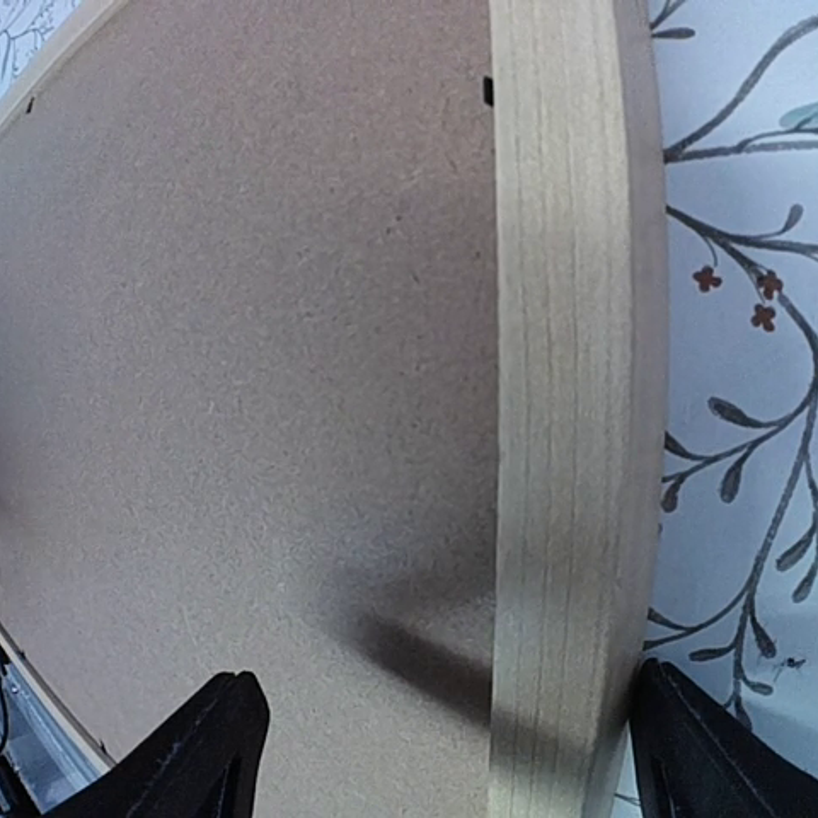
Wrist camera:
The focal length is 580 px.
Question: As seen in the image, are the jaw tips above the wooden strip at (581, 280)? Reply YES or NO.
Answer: NO.

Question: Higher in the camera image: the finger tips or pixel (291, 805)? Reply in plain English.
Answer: The finger tips are higher in the camera image.

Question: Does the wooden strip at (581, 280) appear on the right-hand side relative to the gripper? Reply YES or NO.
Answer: YES

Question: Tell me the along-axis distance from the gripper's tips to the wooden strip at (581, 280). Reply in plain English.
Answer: The wooden strip at (581, 280): 1.2 centimeters.

